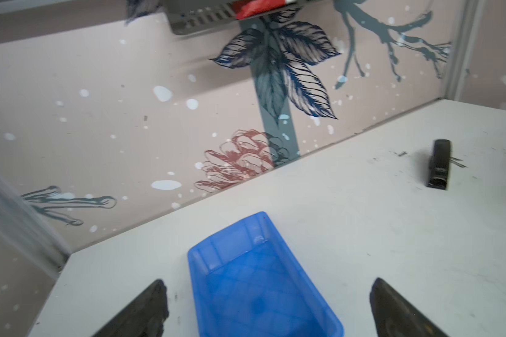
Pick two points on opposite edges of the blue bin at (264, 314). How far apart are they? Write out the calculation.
Physical size ≈ 14.1 cm
Edges: (194, 299), (311, 282)
Size in the image = sqrt((311 - 194)^2 + (299 - 282)^2) = 118 px
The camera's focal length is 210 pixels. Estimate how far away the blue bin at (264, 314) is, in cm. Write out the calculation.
Distance from the camera = focal length * physical size / size in the image = 210 * 14.1 / 118 = 25.1 cm
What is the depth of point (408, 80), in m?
0.650
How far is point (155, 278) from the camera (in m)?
0.359
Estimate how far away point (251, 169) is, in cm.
58.1
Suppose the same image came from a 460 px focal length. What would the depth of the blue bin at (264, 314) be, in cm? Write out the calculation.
Distance from the camera = focal length * physical size / size in the image = 460 * 14.1 / 118 = 55.0 cm
